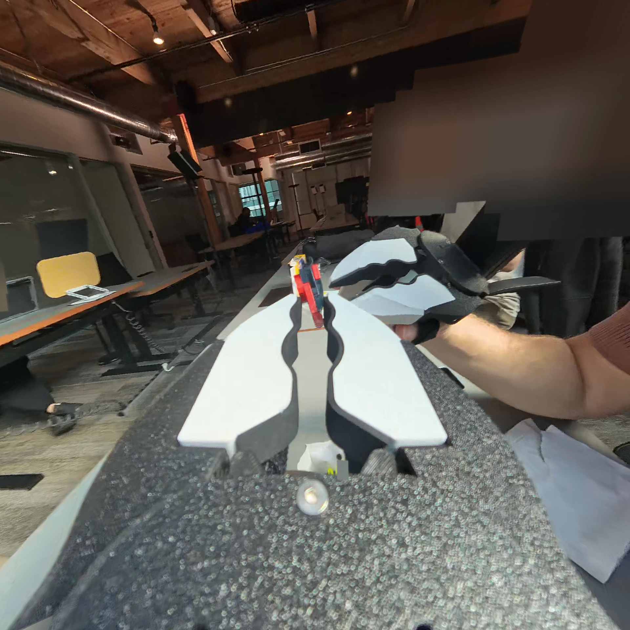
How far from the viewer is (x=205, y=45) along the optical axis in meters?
3.777

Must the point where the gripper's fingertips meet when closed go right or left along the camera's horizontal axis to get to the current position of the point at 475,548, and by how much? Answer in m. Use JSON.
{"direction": "right", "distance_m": 0.027}

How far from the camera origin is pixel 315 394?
1.724ft

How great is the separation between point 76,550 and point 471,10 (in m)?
5.918

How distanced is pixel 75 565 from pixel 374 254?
0.623 feet

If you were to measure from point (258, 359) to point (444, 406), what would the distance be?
0.186ft

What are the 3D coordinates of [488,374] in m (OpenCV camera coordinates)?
(0.219, 0.075, 0.334)

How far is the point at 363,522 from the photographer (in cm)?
4.6

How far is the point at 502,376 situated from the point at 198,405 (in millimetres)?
377

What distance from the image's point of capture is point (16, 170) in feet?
10.866

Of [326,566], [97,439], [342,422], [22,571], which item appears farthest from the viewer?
[97,439]

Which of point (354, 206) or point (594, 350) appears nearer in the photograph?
point (594, 350)

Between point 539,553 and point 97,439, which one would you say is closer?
point 539,553

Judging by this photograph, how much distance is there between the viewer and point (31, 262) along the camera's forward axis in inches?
130.80

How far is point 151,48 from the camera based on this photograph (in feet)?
11.973

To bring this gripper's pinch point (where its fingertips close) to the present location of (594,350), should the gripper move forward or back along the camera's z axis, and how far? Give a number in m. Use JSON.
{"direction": "forward", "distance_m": 0.172}

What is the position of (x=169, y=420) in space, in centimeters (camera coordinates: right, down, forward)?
(-3.7, 2.7, 6.8)

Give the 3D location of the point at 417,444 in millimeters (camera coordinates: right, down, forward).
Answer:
(24, 31, 63)

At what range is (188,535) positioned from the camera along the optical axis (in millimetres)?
45

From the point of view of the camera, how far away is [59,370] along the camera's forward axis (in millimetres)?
2625

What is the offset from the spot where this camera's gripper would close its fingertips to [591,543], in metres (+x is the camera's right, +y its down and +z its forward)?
(0.262, 0.225, 0.106)

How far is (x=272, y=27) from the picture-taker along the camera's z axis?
363.3 cm

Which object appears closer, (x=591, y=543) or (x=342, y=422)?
(x=342, y=422)

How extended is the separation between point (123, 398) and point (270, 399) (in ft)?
8.012

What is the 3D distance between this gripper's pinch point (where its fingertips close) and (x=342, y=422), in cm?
8.3

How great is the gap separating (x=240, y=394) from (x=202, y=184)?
5.795m

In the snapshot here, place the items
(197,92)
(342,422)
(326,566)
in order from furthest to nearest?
(197,92), (342,422), (326,566)
